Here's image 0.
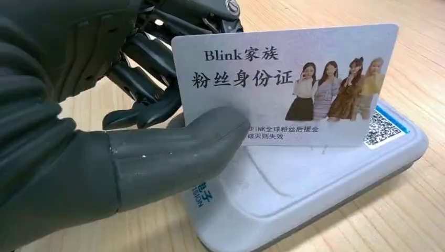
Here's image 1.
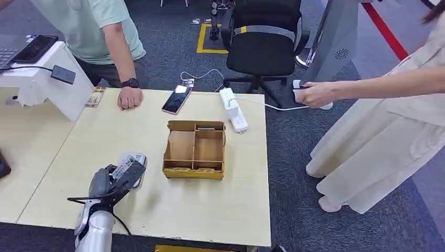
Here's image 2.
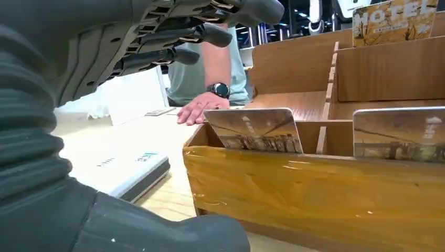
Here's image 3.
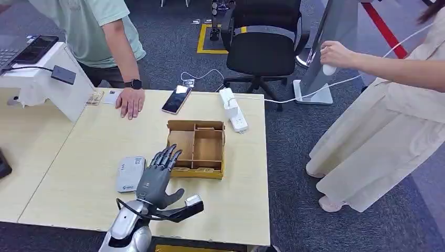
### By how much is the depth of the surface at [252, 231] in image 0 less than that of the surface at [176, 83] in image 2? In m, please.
0.853

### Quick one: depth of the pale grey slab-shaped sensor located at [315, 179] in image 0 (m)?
0.098

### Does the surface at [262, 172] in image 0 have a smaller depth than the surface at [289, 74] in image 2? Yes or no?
Yes

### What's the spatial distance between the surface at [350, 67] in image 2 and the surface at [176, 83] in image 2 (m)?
0.797

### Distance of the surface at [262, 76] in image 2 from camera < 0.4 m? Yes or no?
Yes

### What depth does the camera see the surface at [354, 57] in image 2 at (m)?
0.212

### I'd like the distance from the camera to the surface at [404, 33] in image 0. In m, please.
0.191

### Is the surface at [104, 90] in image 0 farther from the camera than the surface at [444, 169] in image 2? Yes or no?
Yes

